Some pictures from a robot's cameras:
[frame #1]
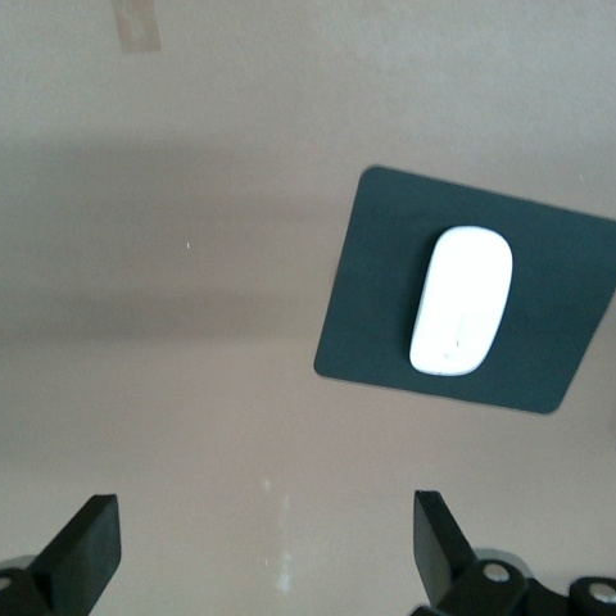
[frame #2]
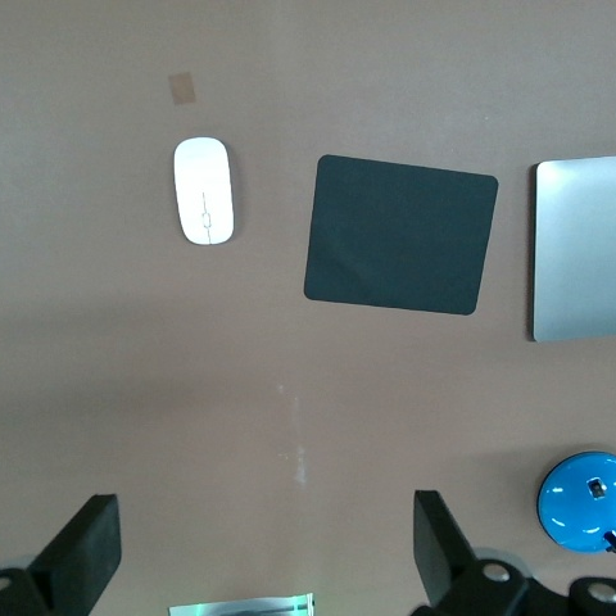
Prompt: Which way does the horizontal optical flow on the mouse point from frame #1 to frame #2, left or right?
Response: Left.

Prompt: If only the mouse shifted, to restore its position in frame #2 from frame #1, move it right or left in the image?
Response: Left.

